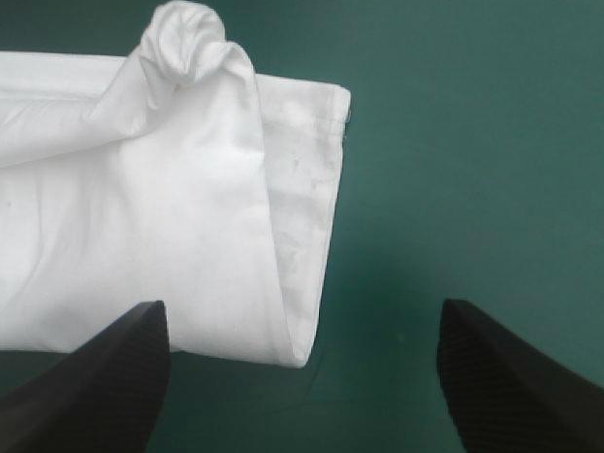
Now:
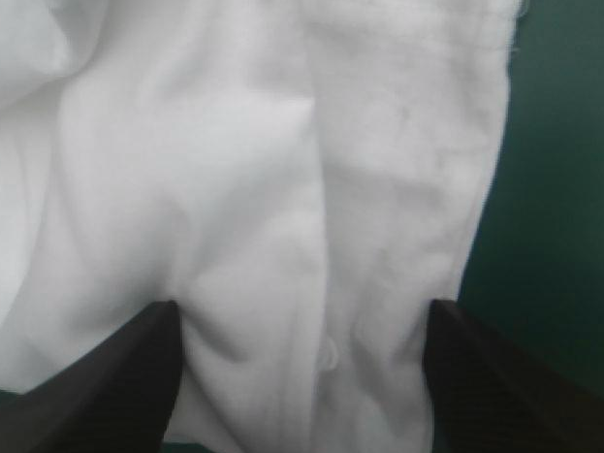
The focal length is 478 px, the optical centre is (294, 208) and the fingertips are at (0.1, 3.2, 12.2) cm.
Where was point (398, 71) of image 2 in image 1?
[293, 143]
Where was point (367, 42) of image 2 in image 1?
[278, 128]
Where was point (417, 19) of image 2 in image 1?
[302, 120]
